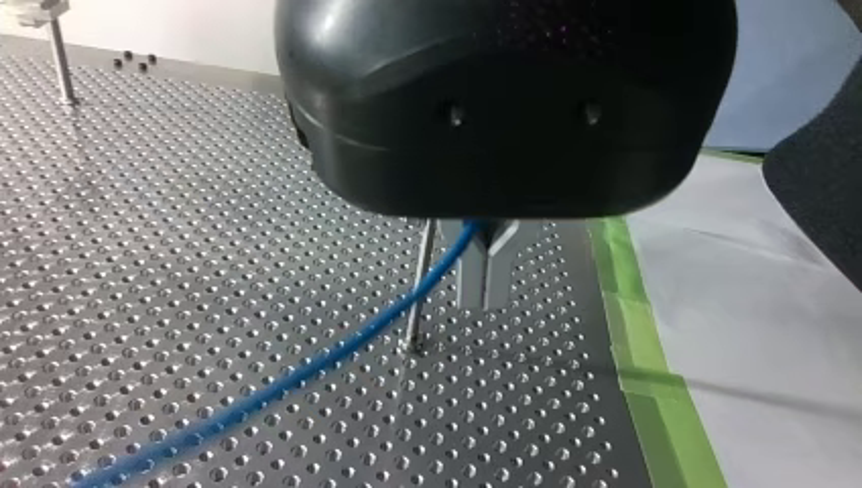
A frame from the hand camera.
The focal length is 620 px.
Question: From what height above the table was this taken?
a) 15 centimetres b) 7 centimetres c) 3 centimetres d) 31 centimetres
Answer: d

